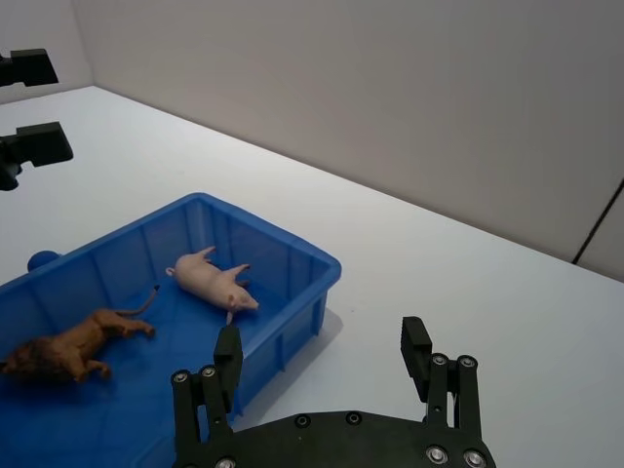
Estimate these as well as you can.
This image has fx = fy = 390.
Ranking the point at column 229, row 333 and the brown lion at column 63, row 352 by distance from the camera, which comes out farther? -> the brown lion at column 63, row 352
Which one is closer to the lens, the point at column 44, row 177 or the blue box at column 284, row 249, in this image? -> the blue box at column 284, row 249
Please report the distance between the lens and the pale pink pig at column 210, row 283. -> 0.344 meters
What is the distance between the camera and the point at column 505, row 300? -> 0.386 meters
